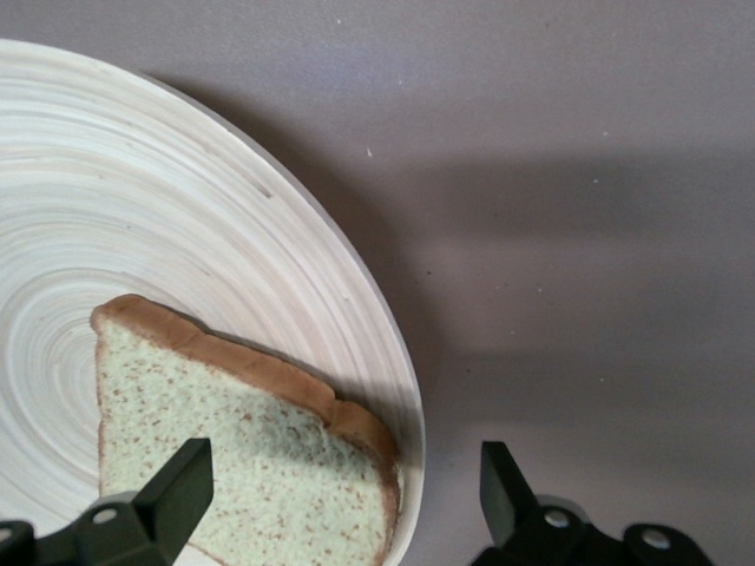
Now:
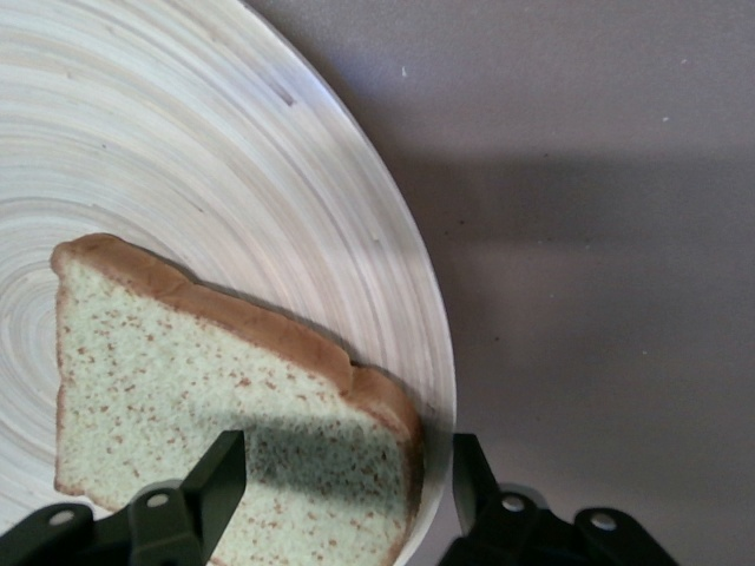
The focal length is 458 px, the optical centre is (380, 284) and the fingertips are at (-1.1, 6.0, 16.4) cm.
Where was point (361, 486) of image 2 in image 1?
[347, 502]
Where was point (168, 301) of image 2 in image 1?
[183, 351]
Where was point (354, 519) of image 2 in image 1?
[343, 531]
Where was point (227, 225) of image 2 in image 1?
[229, 286]
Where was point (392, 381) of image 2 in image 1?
[370, 412]
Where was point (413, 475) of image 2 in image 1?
[388, 493]
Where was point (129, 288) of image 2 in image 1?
[152, 341]
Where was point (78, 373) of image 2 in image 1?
[114, 410]
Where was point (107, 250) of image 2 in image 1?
[134, 310]
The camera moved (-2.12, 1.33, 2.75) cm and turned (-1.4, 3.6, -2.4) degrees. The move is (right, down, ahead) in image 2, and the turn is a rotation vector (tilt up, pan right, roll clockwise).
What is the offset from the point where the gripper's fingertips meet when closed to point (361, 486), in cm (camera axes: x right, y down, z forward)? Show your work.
In image 1: (347, 502)
Lens distortion: small
With the camera's turn undone = (347, 502) rotated by (1.4, -3.6, 2.4) degrees = (310, 488)
Shift in x = 310 - 361 = -51 px
Pixels from centre = 310 - 380 = -70 px
Depth = (focal length × move right - pixels from centre × move ahead) / shift = (458 × (-2.12) - (-70) × 2.75) / (-51) = (-970.96 - (-192.5)) / (-51) = -778.46 / (-51) = 15.3 cm
Right of the camera = (x - centre x) × depth / focal length = (361 - 380) × 15.3 / 458 = -0.6 cm
Down from the camera = (y - centre y) × depth / focal length = (486 - 284) × 15.3 / 458 = 6.7 cm
Offset = (right, down, depth) - fingertips = (-0.6, 6.7, 15.3) - (-1.1, 6.0, 16.4) = (0.5, 0.7, -1.1) cm
Between the fingers? yes
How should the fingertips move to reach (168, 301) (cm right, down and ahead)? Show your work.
In image 1: (183, 351)
Lens distortion: small
With the camera's turn undone = (183, 351) rotated by (1.4, -3.6, 2.4) degrees = (146, 332)
Shift in y = 332 - 301 = 31 px
Pixels from centre = 332 - 284 = 48 px
Depth = (focal length × move down - pixels from centre × move ahead) / shift = (458 × 1.33 - 48 × 2.75) / 31 = (609.14 - 132) / 31 = 477.14 / 31 = 15.4 cm
Right of the camera = (x - centre x) × depth / focal length = (168 - 380) × 15.4 / 458 = -7.1 cm
Down from the camera = (y - centre y) × depth / focal length = (301 - 284) × 15.4 / 458 = 0.6 cm
Offset = (right, down, depth) - fingertips = (-7.1, 0.6, 15.4) - (-1.1, 6.0, 16.4) = (-6.0, -5.4, -1.0) cm
Between the fingers? no
